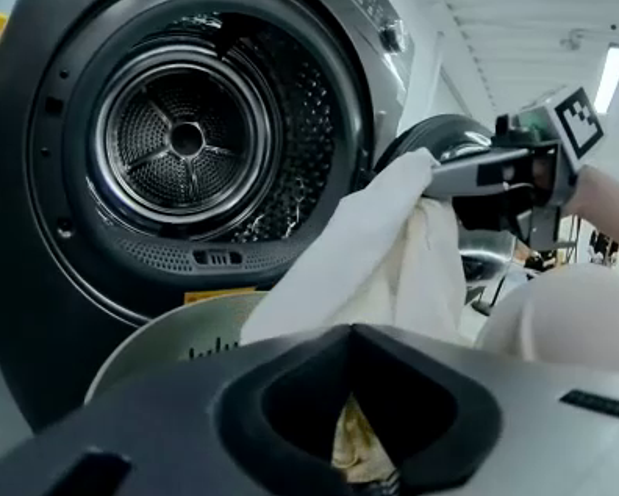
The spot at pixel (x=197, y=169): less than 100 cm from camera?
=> yes
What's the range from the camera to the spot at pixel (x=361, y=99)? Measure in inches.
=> 13.5 in
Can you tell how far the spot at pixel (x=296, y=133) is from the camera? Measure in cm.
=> 66.2 cm
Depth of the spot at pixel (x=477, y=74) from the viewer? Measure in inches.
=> 82.6 in
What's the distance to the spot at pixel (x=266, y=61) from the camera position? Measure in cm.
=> 56.2 cm
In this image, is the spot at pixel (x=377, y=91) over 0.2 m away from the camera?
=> yes
